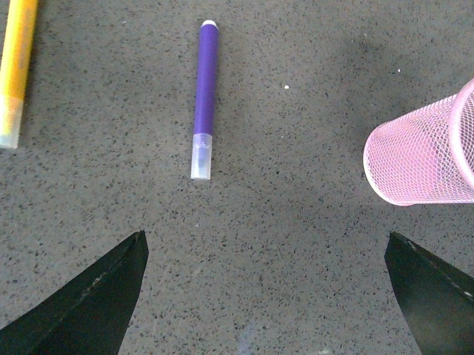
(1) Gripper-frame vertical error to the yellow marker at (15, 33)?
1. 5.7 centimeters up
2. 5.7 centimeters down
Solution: 1. 5.7 centimeters up
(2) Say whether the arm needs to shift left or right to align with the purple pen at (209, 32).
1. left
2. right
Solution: 1. left
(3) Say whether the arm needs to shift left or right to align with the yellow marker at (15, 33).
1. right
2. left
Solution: 2. left
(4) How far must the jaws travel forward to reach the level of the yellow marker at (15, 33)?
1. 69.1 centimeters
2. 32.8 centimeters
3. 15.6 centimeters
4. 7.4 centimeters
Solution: 3. 15.6 centimeters
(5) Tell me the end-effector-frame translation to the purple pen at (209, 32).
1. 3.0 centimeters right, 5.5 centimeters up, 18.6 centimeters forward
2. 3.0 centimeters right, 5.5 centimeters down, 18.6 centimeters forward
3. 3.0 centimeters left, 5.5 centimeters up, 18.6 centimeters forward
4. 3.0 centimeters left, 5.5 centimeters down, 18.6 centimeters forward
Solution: 3. 3.0 centimeters left, 5.5 centimeters up, 18.6 centimeters forward
